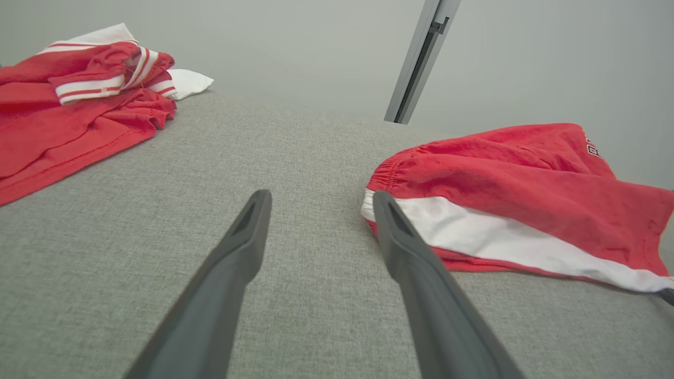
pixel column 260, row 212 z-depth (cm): 9.0
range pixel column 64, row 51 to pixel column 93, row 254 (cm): 25.7
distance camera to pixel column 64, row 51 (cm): 26.0
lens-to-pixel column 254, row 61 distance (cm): 62.0
